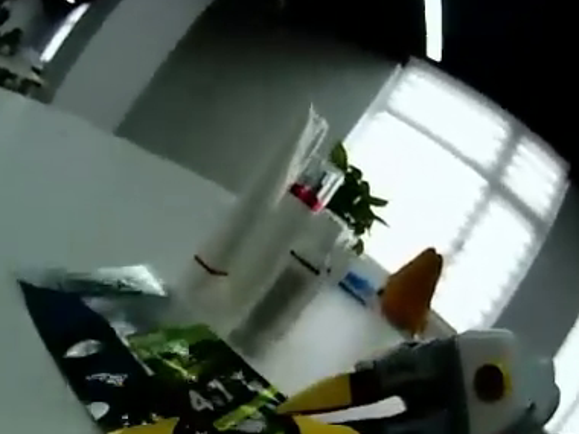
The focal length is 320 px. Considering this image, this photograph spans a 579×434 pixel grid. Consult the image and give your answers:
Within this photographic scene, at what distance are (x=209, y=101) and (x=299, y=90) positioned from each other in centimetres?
89.8

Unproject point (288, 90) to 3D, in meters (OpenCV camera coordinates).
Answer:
(0.031, -1.157, 2.810)

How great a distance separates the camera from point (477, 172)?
2.23 meters

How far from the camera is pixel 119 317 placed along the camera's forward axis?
0.20 m

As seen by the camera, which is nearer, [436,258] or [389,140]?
[436,258]

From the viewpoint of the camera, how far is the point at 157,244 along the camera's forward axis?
0.38 meters

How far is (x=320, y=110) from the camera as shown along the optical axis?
268.5cm

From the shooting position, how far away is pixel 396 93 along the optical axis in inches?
100.49

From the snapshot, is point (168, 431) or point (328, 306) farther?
point (328, 306)

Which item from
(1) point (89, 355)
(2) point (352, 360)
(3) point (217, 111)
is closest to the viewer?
(1) point (89, 355)

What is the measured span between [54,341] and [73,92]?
2652 mm

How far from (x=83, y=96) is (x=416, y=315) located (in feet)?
8.86

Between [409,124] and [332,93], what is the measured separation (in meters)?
0.69

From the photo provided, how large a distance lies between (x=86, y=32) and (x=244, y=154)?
176.1 centimetres

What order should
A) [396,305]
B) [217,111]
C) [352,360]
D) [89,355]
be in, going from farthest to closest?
[217,111], [396,305], [352,360], [89,355]

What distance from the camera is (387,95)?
2.56 m

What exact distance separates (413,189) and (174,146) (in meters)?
2.24

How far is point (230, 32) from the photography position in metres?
3.12

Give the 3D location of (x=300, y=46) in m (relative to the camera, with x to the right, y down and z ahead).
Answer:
(0.180, -1.681, 2.877)

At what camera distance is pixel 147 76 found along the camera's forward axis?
247.7 centimetres

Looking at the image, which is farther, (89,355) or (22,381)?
(89,355)

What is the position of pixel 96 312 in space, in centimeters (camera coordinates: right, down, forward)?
(-12.8, 6.2, 18.2)

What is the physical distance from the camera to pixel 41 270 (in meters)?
0.18
